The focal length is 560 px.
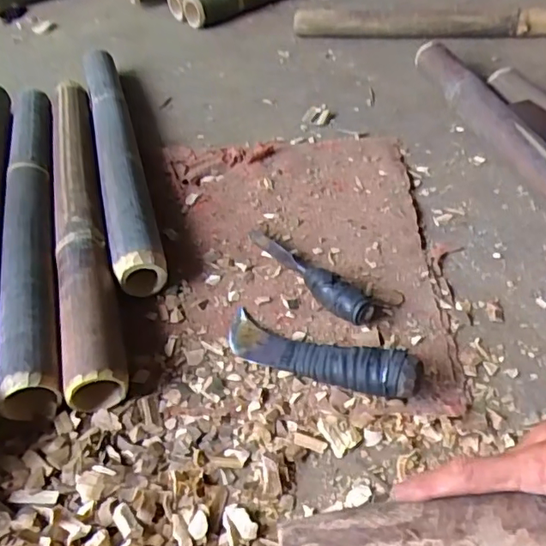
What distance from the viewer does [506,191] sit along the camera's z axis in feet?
2.418

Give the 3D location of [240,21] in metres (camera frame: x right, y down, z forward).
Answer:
(-0.073, -0.568, 1.264)

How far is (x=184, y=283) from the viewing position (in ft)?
2.131

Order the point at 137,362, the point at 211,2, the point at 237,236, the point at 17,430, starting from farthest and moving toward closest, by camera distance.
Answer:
the point at 211,2 → the point at 237,236 → the point at 137,362 → the point at 17,430

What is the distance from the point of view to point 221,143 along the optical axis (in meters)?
0.880

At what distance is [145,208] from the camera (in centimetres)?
69.5

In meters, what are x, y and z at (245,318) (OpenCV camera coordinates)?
(-0.030, 0.050, 0.606)

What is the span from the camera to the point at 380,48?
108.8 cm

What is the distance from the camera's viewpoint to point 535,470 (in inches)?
11.45

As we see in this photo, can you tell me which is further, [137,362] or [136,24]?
[136,24]

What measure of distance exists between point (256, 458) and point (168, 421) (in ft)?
0.307

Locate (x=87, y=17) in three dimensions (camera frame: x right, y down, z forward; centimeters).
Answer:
(-43.2, -59.7, 131.0)

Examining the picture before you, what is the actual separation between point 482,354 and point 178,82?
78.2 cm

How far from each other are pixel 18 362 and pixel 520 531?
429mm

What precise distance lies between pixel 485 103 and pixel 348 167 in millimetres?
207

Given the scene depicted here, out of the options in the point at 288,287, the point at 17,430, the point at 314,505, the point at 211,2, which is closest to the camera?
the point at 314,505

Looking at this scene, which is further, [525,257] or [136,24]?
[136,24]

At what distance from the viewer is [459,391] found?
534 mm

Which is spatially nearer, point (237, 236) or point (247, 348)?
point (247, 348)

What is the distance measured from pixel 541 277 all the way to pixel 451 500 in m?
0.398

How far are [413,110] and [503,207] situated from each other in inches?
10.26

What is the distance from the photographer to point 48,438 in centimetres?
51.2

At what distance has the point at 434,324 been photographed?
0.591 meters
